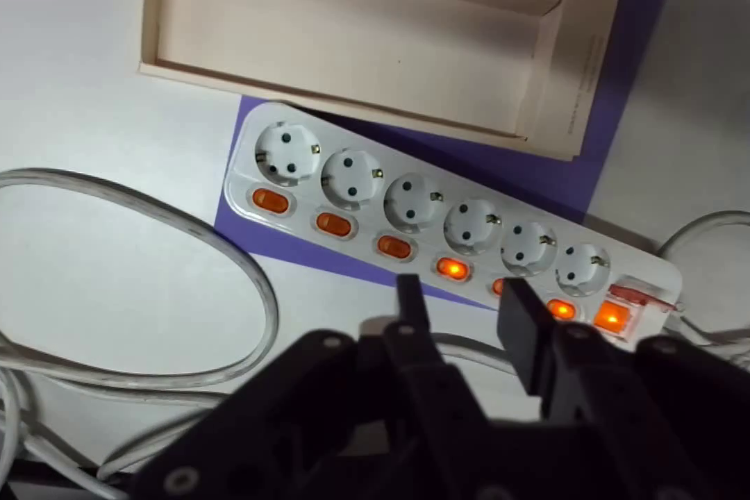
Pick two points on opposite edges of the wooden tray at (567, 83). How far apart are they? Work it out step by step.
Real size ~ 26.6 cm
Edges: (180, 80), (598, 80)
Size in pixels = 598 - 180 = 418 px
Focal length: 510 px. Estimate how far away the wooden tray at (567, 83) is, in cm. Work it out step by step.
Distance = focal length * real size / size in pixels = 510 * 26.6 / 418 = 32.5 cm
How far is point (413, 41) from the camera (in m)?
0.334
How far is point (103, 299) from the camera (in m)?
0.358
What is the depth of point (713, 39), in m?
0.360
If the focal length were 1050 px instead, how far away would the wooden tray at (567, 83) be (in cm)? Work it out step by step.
Distance = focal length * real size / size in pixels = 1050 * 26.6 / 418 = 66.8 cm
